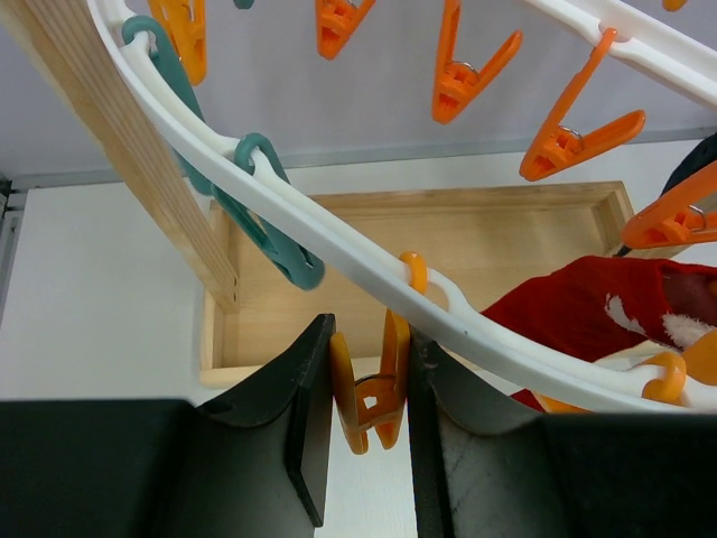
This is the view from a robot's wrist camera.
Q1. is it lined up with the orange clip at (558, 148) within 0.04 meters or not
Return JSON.
A1. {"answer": false}

Q2. does the tool need to go right to center on the pale wooden stand post at (56, 30)
Return JSON.
A2. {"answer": false}

